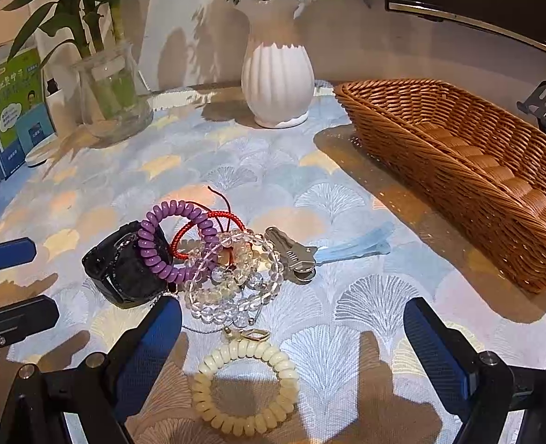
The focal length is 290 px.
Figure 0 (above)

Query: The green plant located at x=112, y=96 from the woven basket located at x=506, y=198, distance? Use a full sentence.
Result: As the crow flies, the green plant located at x=112, y=96 to the woven basket located at x=506, y=198 is 50 centimetres.
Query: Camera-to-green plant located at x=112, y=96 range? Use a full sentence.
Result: The z-distance from the camera to the green plant located at x=112, y=96 is 37 centimetres.
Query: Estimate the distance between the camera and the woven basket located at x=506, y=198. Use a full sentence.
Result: The estimated depth of the woven basket located at x=506, y=198 from the camera is 12 centimetres.
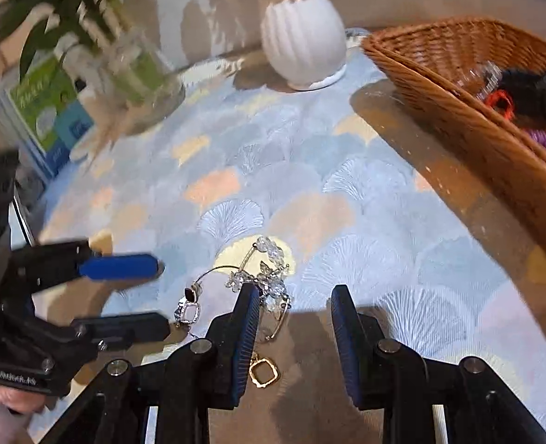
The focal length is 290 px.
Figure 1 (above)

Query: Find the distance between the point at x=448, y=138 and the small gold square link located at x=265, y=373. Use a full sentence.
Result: A straight line from the point at x=448, y=138 to the small gold square link located at x=265, y=373 would be 20 centimetres long.
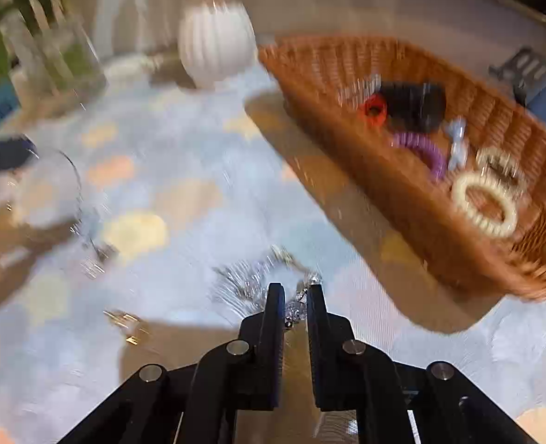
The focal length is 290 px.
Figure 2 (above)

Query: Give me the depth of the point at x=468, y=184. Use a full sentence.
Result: The image puts the point at x=468, y=184 at a depth of 16 centimetres.
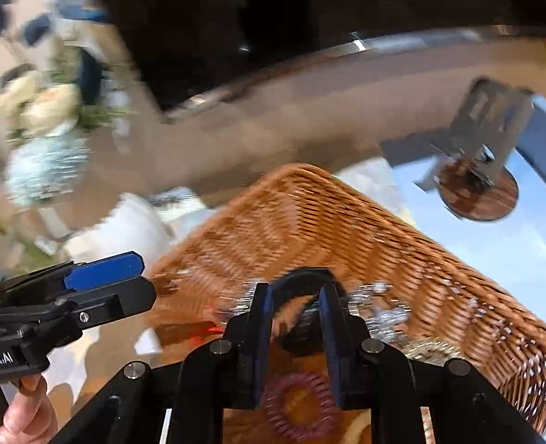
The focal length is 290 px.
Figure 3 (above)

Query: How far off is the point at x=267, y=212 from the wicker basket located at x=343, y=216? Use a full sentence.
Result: The actual distance between the wicker basket located at x=343, y=216 and the point at x=267, y=212 is close to 8 centimetres.
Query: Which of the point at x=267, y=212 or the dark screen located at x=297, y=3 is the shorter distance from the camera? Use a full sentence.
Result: Of the point at x=267, y=212 and the dark screen located at x=297, y=3, the one in front from the camera's view is the dark screen located at x=297, y=3.
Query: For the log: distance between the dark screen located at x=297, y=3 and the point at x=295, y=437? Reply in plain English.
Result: Straight-line distance, the dark screen located at x=297, y=3 to the point at x=295, y=437: 29 centimetres.
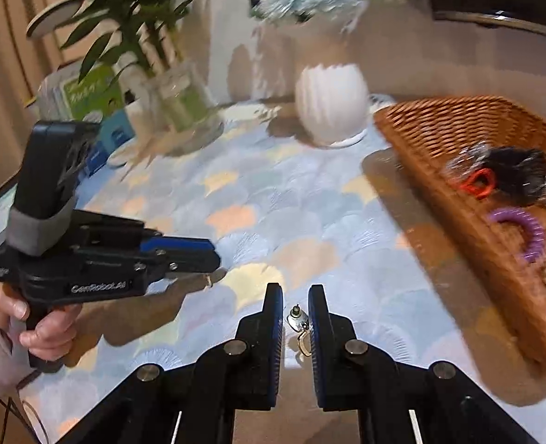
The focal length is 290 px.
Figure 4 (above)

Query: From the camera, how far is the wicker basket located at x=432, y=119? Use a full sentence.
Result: The camera sees the wicker basket located at x=432, y=119 at a depth of 25 centimetres.
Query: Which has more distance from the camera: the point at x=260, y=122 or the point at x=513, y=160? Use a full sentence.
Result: Measured from the camera, the farther of the point at x=513, y=160 and the point at x=260, y=122 is the point at x=260, y=122.
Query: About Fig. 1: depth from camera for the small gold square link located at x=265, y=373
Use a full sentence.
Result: The estimated depth of the small gold square link located at x=265, y=373 from the camera is 14 centimetres.
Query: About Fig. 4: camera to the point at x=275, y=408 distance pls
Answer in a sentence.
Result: The distance from the camera to the point at x=275, y=408 comes out to 14 centimetres.
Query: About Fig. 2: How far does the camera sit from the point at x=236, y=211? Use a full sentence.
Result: Seen from the camera, the point at x=236, y=211 lies at a depth of 20 centimetres.
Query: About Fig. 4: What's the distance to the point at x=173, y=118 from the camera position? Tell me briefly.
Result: The depth of the point at x=173, y=118 is 47 centimetres.
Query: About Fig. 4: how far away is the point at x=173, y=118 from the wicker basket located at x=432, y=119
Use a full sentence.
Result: The point at x=173, y=118 lies at a distance from the wicker basket located at x=432, y=119 of about 42 centimetres.
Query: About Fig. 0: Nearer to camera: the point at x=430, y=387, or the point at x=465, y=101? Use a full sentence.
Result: Comparing the point at x=430, y=387 with the point at x=465, y=101, the nearer to the camera is the point at x=430, y=387.
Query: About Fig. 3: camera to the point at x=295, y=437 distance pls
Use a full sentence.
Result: Looking through the camera, the point at x=295, y=437 is about 16 centimetres away.
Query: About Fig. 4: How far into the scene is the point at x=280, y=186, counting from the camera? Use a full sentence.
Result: The point at x=280, y=186 appears at a camera distance of 32 centimetres.
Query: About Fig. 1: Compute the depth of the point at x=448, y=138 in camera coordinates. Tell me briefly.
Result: The point at x=448, y=138 sits 18 centimetres from the camera.
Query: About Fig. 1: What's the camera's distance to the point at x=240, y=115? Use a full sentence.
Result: Looking through the camera, the point at x=240, y=115 is about 32 centimetres away.
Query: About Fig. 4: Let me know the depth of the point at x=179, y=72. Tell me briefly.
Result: The point at x=179, y=72 is at a depth of 41 centimetres.
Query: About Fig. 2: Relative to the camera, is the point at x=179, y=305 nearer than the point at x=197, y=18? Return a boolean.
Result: True
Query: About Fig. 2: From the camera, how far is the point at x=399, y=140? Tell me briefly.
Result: The depth of the point at x=399, y=140 is 19 centimetres.
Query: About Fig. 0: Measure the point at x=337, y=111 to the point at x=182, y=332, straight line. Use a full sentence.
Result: The distance of the point at x=337, y=111 from the point at x=182, y=332 is about 35 centimetres.
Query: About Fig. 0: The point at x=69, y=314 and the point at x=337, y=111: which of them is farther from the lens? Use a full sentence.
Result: Given the point at x=69, y=314 and the point at x=337, y=111, the farther one from the lens is the point at x=337, y=111.
